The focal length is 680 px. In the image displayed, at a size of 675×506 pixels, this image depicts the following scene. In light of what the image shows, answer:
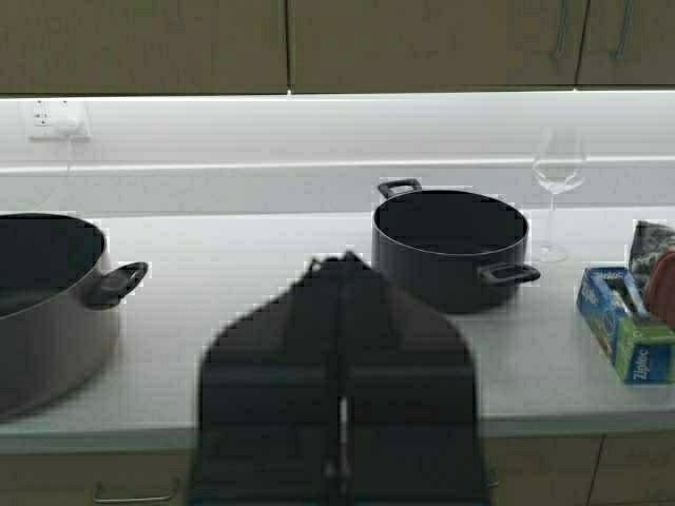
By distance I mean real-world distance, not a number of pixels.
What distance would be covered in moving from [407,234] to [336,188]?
180 mm

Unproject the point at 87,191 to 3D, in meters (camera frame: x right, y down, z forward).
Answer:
(-0.474, -0.075, 1.136)

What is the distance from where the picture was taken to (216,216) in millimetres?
1158

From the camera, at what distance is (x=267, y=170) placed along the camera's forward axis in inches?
43.99

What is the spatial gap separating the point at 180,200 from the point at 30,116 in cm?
27.3

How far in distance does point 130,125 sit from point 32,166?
191 millimetres

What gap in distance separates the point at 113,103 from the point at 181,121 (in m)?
0.110

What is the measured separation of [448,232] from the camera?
1019 millimetres

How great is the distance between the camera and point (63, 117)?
3.580 ft

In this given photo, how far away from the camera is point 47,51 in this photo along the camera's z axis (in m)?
0.722

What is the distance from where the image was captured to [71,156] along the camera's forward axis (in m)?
1.119

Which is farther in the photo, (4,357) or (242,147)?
(242,147)

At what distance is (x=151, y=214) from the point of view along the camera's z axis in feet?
3.791

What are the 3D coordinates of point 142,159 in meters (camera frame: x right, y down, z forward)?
(-0.373, -0.127, 1.119)

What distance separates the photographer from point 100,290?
0.706 meters

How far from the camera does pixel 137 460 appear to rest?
0.684 meters

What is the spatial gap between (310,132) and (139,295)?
371 mm

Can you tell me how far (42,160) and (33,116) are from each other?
2.96 inches

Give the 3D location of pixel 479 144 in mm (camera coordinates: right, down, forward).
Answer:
(179, -148, 1096)

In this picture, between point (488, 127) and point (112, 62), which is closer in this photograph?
point (112, 62)
